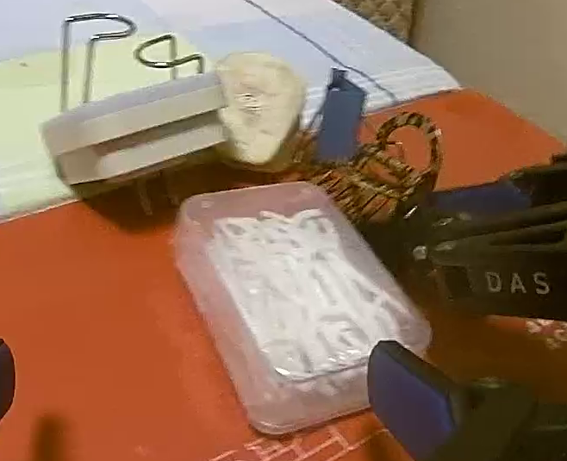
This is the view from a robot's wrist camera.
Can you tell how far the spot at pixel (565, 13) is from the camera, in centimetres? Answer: 78.9 cm
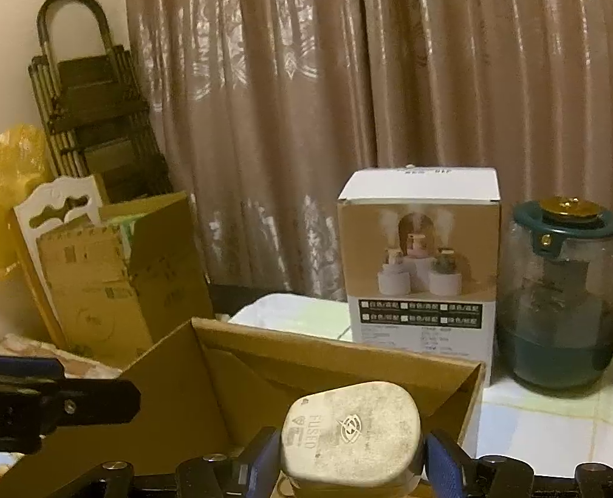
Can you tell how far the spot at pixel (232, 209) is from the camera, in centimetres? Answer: 171.6 cm
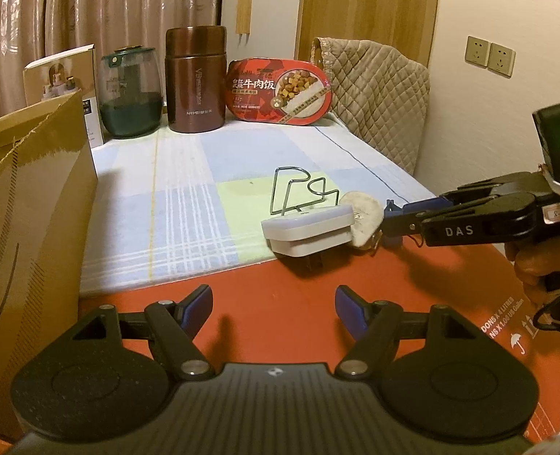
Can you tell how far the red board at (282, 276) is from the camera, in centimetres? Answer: 22.2 cm
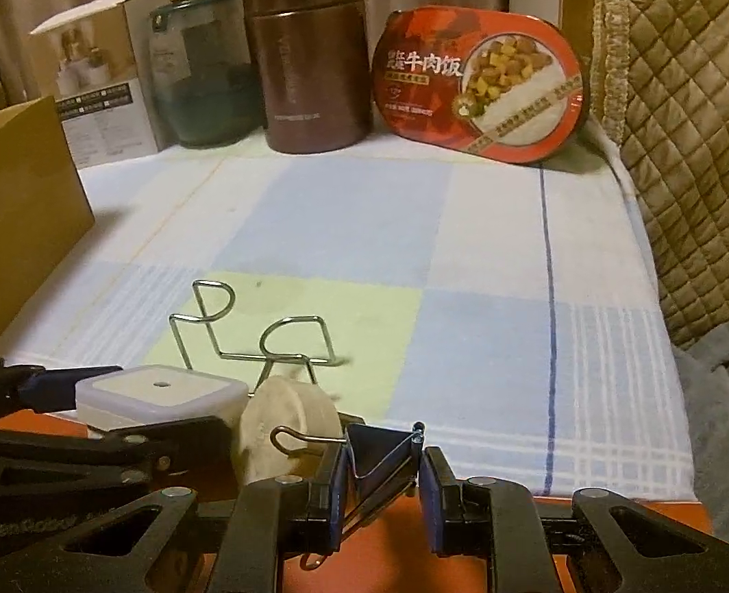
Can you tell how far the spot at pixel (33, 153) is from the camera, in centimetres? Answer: 33.4 cm
